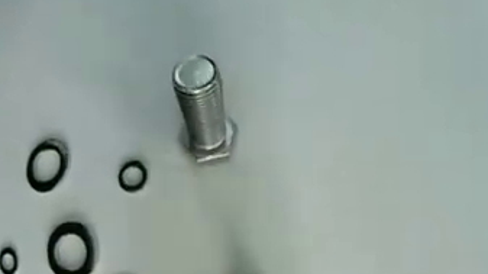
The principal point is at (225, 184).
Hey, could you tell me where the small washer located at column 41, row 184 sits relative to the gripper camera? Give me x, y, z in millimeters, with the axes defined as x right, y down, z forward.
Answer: [-123, 2, 170]
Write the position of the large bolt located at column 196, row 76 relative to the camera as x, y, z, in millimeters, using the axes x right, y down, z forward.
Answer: [-14, -40, 112]
